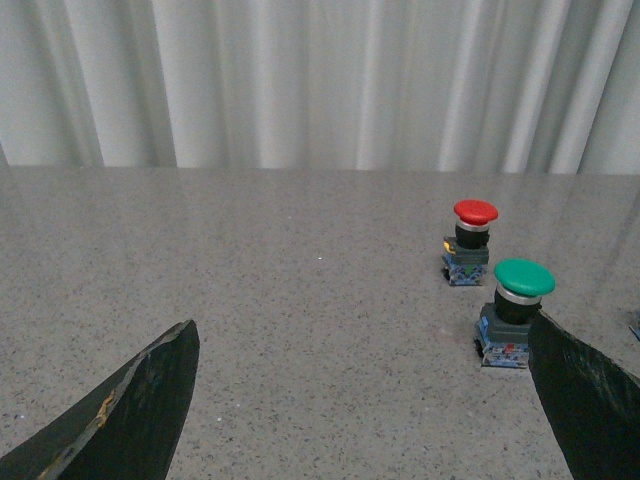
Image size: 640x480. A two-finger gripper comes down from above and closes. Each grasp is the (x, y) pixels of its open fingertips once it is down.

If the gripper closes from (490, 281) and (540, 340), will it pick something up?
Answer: Yes

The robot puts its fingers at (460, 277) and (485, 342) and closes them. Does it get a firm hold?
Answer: No

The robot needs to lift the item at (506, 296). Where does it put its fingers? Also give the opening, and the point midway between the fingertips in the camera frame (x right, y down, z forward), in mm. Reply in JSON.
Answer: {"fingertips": [[471, 294], [561, 322]], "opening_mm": 61, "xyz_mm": [139, 44, 284]}

